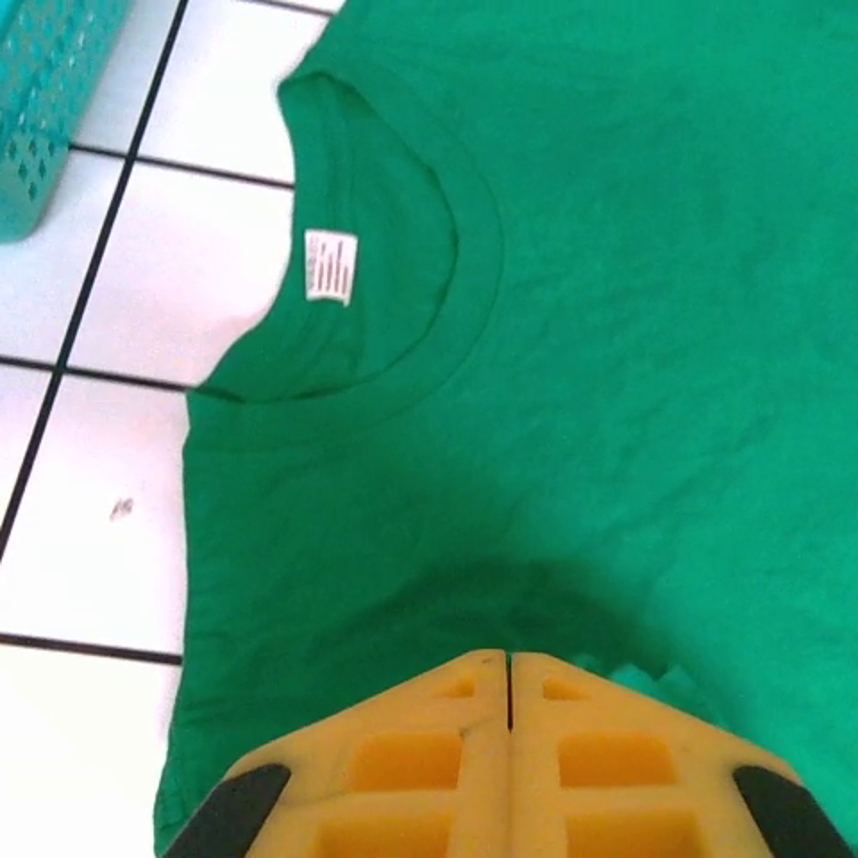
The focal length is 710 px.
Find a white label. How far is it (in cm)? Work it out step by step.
Pixel: (331, 267)
Opposite edges: (306, 267), (354, 267)
Size in the image = 354 − 306 = 48 px
Real size ≈ 2.0 cm
Depth = focal length × real size ÷ size in the image = 710 × 2.0 ÷ 48 = 29.6 cm
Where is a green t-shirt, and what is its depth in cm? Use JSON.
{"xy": [730, 358], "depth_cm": 31.2}
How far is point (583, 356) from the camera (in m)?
0.30
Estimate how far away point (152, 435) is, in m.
0.27
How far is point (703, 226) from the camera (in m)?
0.33
